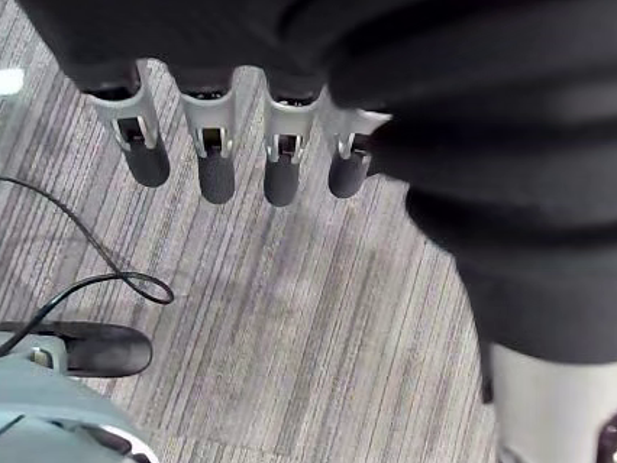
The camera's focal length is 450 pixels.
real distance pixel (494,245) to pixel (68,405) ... 19 centimeters
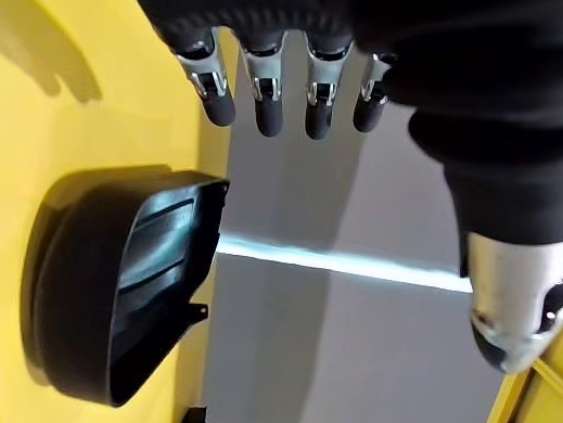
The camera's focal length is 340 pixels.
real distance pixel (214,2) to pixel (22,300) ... 18 centimeters
